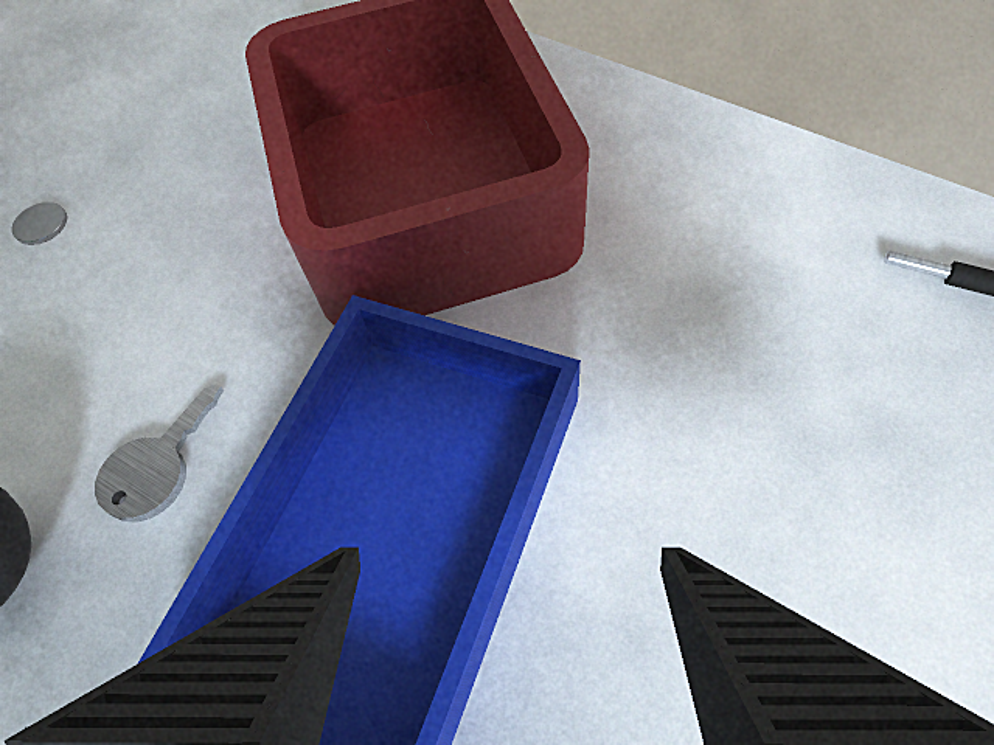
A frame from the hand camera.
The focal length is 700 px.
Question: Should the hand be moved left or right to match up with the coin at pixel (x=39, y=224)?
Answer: The answer is left.

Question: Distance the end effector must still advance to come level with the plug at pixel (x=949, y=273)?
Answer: 85 millimetres forward.

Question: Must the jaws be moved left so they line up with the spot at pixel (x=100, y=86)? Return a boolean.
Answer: true

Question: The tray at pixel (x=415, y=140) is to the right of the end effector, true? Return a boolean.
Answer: false

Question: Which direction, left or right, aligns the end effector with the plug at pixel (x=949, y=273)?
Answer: Looks like right.

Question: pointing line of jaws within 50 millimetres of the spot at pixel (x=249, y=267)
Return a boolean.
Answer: false

